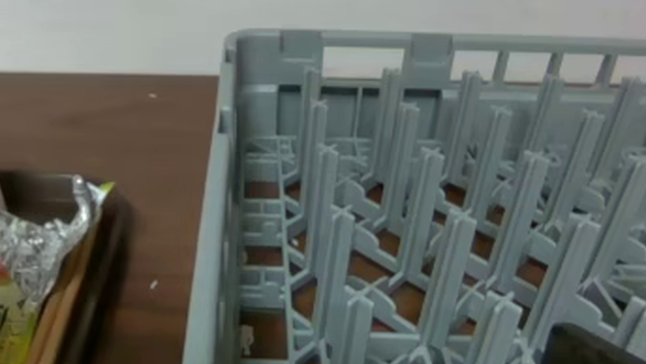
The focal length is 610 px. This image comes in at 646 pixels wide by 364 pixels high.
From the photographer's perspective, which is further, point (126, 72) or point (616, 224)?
point (126, 72)

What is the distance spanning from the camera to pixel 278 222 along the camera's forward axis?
0.38 m

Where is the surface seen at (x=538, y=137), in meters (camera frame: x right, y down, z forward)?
(0.140, -0.030, 0.430)

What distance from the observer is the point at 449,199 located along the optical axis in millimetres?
443

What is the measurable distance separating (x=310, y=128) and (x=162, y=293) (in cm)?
14.9

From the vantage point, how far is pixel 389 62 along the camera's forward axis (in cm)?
61.2

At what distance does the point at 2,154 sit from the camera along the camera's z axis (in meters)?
0.45

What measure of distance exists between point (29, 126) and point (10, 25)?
135 mm

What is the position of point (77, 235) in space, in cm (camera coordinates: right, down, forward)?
(-14.0, 3.1, 33.3)

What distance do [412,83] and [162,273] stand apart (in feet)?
0.74

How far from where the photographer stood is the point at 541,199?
427mm

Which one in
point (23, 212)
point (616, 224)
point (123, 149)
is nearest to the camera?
point (616, 224)

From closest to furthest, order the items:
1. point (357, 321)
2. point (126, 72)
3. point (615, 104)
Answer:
point (357, 321) < point (615, 104) < point (126, 72)

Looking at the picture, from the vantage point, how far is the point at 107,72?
23.04 inches

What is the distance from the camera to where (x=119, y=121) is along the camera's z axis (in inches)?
19.93

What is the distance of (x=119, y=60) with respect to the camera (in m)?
0.58

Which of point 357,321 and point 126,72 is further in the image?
point 126,72

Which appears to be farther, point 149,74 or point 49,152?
point 149,74

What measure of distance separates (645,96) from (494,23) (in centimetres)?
20.4

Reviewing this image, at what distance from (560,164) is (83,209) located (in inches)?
12.31

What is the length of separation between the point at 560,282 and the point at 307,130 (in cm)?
19.8

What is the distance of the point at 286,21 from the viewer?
581 millimetres

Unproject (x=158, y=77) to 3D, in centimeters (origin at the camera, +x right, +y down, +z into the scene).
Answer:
(-16.4, -10.4, 58.9)
